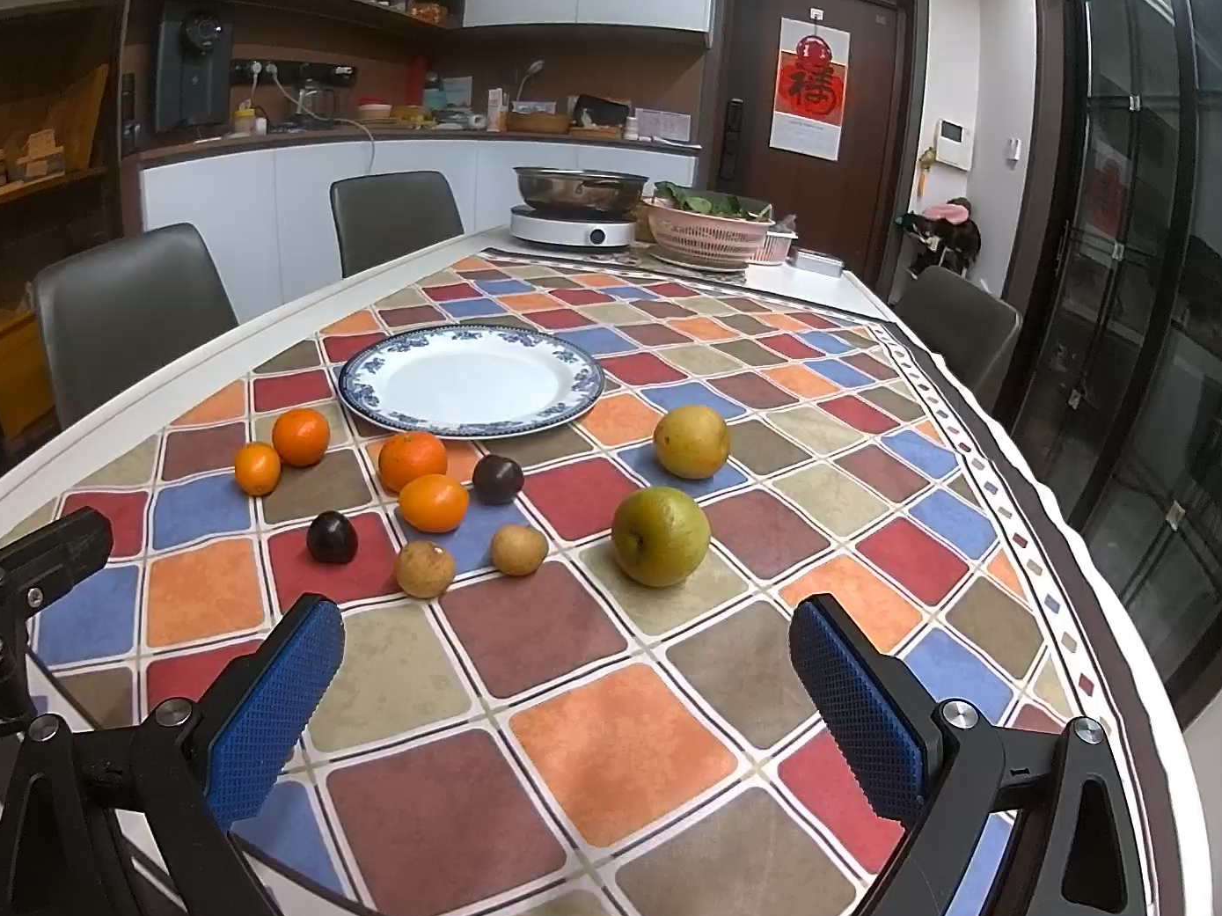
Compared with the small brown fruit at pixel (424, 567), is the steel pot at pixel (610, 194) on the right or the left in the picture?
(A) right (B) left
(A) right
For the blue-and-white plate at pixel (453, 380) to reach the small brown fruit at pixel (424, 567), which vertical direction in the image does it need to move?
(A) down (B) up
(A) down
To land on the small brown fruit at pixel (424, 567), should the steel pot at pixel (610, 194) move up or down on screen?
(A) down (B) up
(A) down
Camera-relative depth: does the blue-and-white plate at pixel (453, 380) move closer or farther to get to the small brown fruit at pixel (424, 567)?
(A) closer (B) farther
(A) closer
